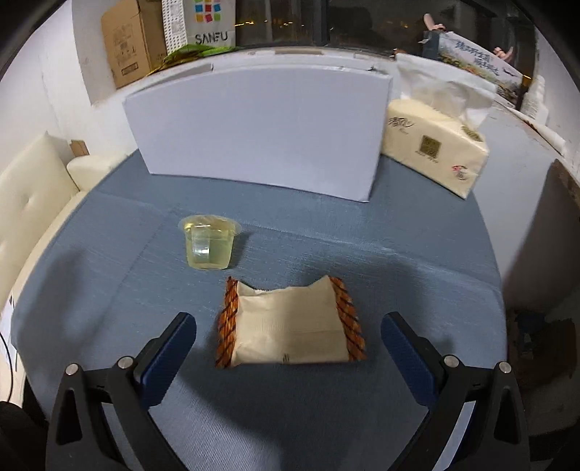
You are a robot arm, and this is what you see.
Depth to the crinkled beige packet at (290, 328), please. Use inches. Roughly 4.7 inches from the viewpoint.
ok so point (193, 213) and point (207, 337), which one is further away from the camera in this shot I'd go with point (193, 213).
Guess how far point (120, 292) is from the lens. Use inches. Roughly 5.9 inches from the viewpoint.
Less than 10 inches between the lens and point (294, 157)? yes
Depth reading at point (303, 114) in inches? It's roughly 5.7 inches from the lens.
